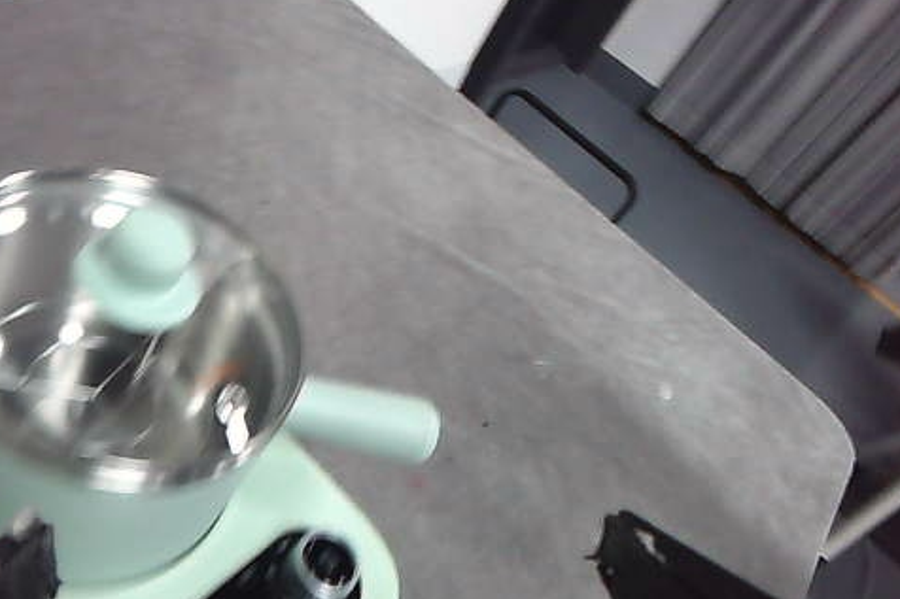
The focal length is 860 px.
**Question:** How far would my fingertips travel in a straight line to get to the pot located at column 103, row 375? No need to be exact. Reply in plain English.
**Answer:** About 23 cm from the pot.

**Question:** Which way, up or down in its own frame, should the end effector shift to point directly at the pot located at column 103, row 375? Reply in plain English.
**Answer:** Move down.

